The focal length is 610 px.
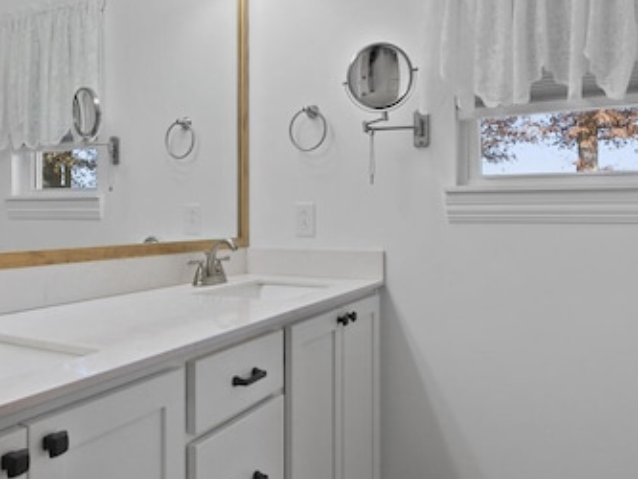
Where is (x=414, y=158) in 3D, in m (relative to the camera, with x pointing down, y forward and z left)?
(-0.28, 2.10, -0.32)

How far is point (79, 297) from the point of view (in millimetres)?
1645

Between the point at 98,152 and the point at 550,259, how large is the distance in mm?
1415

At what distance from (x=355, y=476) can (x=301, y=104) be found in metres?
1.30

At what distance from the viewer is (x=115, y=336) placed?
1181mm

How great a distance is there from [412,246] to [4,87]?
1.35m

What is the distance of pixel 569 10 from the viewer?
1816 mm

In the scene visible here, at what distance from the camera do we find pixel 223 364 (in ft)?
4.15

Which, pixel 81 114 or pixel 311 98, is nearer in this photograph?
pixel 81 114

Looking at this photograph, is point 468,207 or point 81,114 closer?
point 81,114

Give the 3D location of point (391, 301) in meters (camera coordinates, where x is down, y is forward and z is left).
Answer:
(0.22, 2.15, -0.25)

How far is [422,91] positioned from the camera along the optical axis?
2069 mm

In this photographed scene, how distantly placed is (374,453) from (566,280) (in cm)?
84

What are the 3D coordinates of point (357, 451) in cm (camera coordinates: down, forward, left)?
(66, 195, -11)

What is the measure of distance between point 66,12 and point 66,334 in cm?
91

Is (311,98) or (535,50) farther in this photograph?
(311,98)

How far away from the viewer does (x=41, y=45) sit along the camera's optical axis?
1.50 m

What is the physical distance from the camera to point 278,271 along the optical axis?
2.31m

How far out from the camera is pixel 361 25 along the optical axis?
217cm

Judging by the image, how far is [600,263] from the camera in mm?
1894

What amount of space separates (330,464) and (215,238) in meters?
0.93
